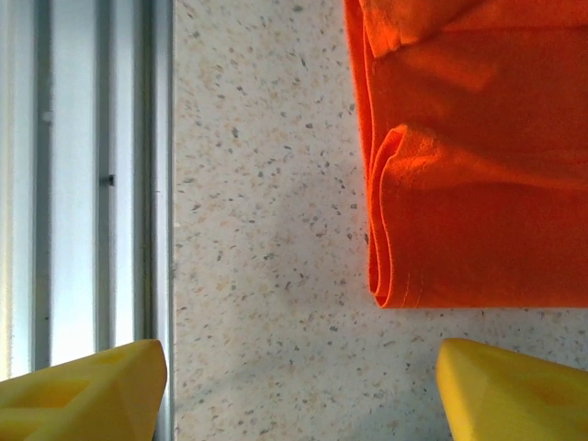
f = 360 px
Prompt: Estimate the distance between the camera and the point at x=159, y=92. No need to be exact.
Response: 179 mm

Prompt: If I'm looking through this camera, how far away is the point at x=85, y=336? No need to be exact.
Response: 172 mm

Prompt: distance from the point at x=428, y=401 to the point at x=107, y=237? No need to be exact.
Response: 180 mm

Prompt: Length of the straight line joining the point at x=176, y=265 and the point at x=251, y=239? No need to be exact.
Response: 38 mm

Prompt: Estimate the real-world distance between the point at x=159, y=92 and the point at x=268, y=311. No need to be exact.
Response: 123 mm

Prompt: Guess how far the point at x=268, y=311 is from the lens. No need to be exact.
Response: 178 mm

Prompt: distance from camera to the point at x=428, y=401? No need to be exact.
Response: 182 mm

